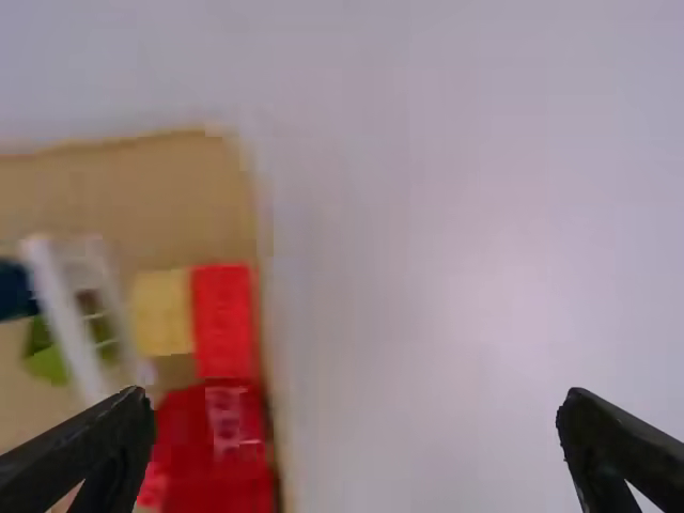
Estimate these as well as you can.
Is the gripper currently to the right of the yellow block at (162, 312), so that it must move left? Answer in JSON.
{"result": true}
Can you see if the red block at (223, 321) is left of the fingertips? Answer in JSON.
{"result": true}
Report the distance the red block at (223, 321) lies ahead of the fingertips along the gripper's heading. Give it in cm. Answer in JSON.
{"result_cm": 12.4}
